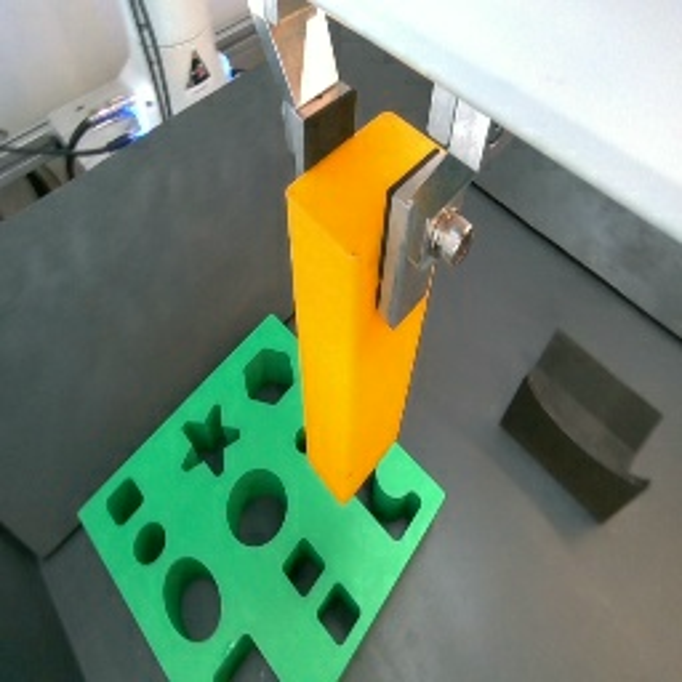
Prompt: What's the depth to the green board at pixel (246, 507)?
Response: Depth: 40.9 centimetres.

Prompt: Can you tell how far the spot at (171, 526) is from the camera?
Response: Roughly 35.7 centimetres.

Prompt: How far from the camera would you say the spot at (552, 622) is?
Response: About 37.0 centimetres from the camera.

